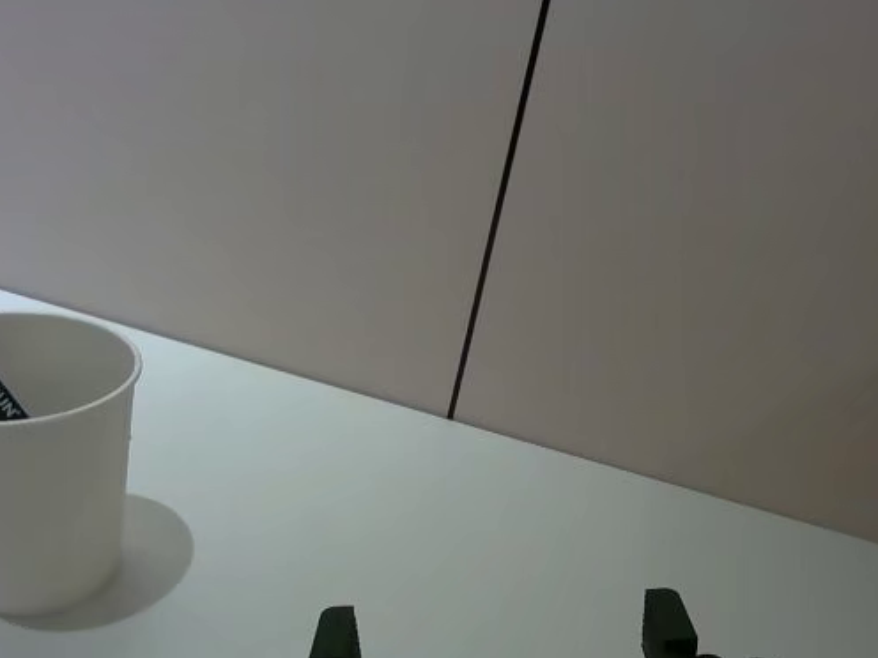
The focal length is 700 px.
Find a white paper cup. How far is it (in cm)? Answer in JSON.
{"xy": [30, 473], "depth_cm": 25.4}
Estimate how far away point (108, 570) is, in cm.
32.5
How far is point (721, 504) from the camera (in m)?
0.500
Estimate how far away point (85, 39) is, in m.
0.428
